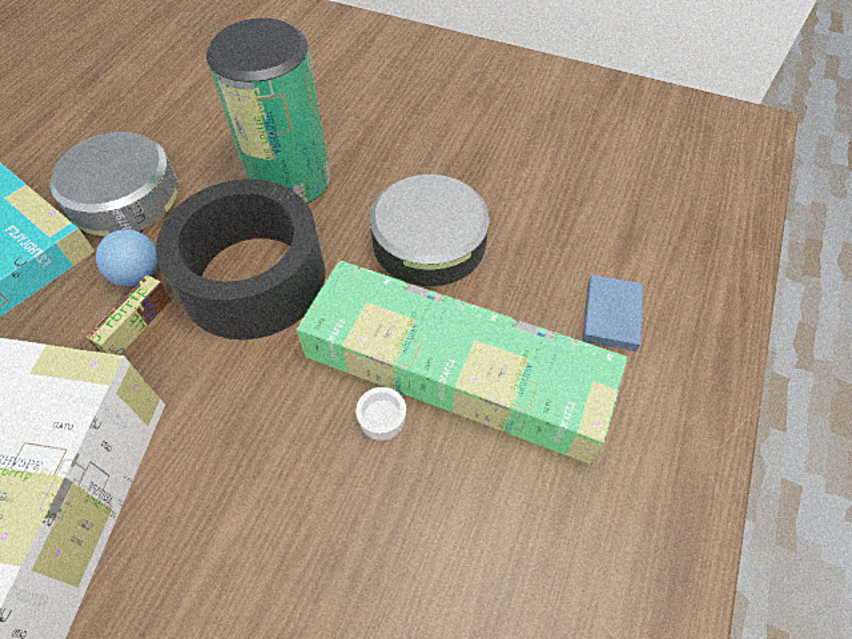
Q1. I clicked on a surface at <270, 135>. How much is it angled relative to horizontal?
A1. Around 90 degrees

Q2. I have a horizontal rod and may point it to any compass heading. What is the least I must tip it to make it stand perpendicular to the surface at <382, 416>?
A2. Around 90 degrees

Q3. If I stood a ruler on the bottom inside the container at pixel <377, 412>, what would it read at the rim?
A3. Around 1cm

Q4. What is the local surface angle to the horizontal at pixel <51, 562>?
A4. Around 90 degrees

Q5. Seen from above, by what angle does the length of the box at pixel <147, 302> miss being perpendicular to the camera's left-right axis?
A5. Around 29 degrees

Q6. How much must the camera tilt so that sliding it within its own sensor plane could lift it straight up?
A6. Around 57 degrees

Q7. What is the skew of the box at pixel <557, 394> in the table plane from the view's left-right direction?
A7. Around 22 degrees

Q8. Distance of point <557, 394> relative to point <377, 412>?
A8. Around 11cm

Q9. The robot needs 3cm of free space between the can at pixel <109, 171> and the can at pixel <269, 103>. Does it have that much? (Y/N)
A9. Y

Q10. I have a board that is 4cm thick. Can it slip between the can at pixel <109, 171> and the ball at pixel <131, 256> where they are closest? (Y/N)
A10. N

